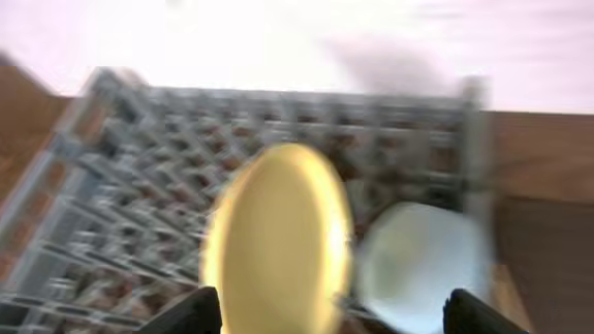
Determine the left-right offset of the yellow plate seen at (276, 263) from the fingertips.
44 millimetres to the left.
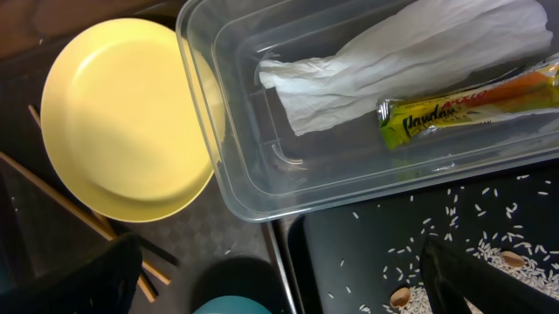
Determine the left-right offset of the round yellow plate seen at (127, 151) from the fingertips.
151 millimetres to the left.
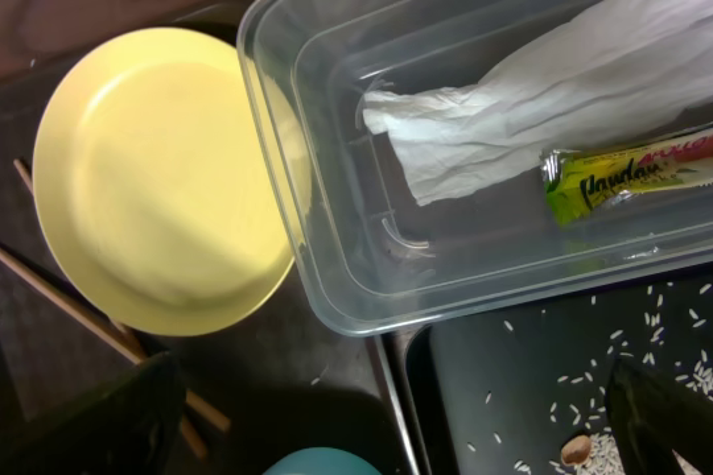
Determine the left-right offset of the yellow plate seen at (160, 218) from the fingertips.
153 millimetres to the left.
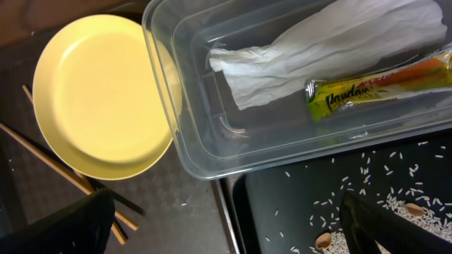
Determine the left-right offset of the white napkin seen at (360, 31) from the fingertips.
126 millimetres to the right.
